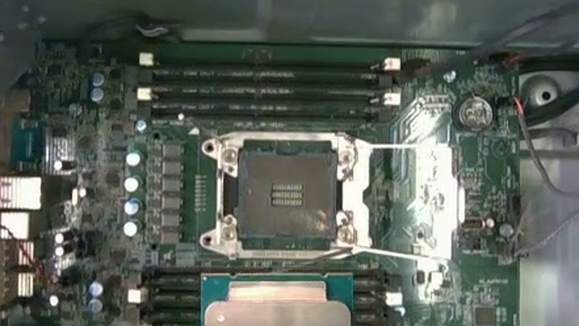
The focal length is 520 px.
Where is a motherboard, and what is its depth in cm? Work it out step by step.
Pixel: (198, 159)
Edges: (47, 223), (516, 226)
Apparent size = √((516 - 47)² + (226 - 223)²) = 469 px
Real size ≈ 28.4 cm
Depth = focal length · real size / apparent size = 520 · 28.4 / 469 = 31.5 cm
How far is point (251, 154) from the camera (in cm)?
31.2
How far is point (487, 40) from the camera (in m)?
0.296
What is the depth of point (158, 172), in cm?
31.2
